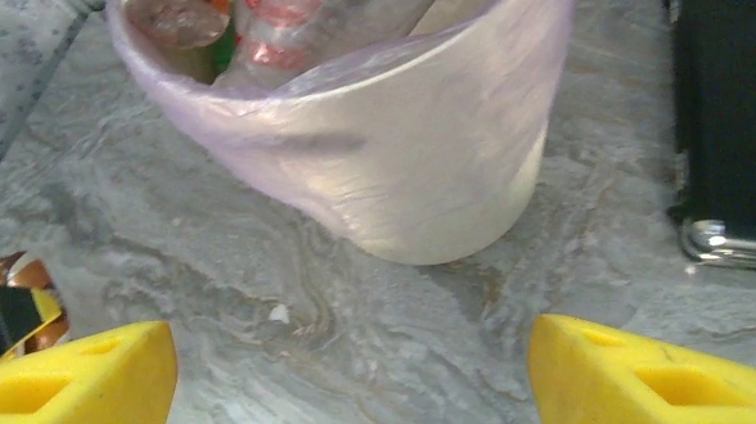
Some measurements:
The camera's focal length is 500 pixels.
[INFO] the black case located at (x=716, y=88) offset from the fingertips along pointing direction: 302 millimeters
[INFO] the black case located at (x=716, y=88) horizontal side vs hand: right
[INFO] remaining gripper advance to the bin located at (x=435, y=166): 155 millimeters
[INFO] the bin located at (x=435, y=166) horizontal offset from tool tip: right: 44 millimeters
